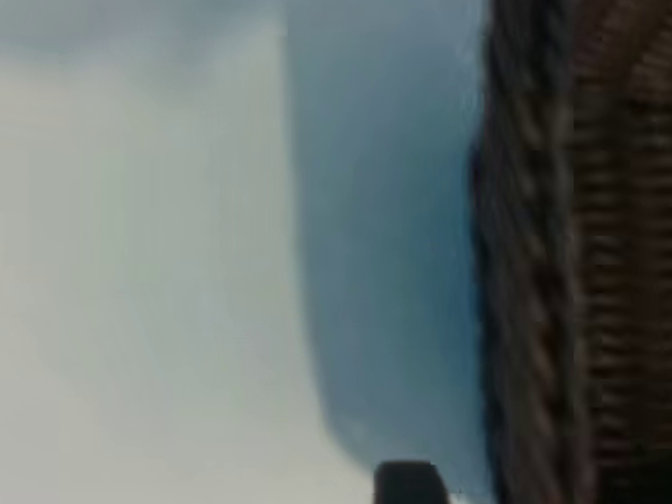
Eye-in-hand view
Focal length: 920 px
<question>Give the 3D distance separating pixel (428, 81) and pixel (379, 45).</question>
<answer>Measured point to point, pixel (428, 81) and pixel (379, 45) are 1.8 centimeters apart.</answer>
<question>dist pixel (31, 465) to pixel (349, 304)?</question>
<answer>The direct distance between pixel (31, 465) and pixel (349, 304) works out to 10.8 centimeters.</answer>
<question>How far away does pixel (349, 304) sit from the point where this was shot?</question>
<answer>Relative to the camera, pixel (349, 304) sits at a depth of 28.7 centimeters.</answer>
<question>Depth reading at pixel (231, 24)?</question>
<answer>From where the picture was taken, pixel (231, 24) is about 27.1 centimeters away.</answer>
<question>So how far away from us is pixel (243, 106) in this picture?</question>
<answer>Pixel (243, 106) is at a depth of 27.5 centimeters.</answer>
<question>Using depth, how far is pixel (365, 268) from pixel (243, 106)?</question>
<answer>In the real scene, pixel (365, 268) and pixel (243, 106) are separated by 6.2 centimeters, point to point.</answer>
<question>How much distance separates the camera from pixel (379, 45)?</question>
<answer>The z-distance from the camera to pixel (379, 45) is 27.8 centimeters.</answer>
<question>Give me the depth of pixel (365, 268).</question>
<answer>Looking through the camera, pixel (365, 268) is about 28.7 centimeters away.</answer>
